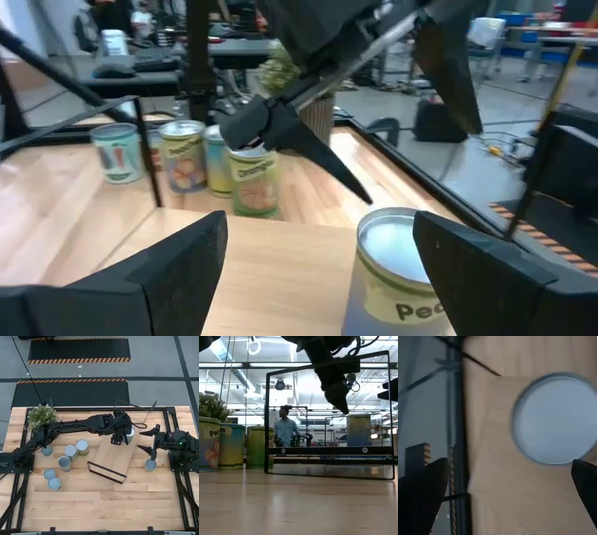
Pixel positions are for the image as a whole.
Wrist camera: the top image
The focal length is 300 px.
For a straight-on approach to the shelved tin seen at (403, 271), what lateral and vertical repositioning does the gripper need first?
4.4 cm right; 4.7 cm down
From the fingertips, how far forward (along the gripper axis) is the shelved tin seen at (403, 271)?
3.1 cm
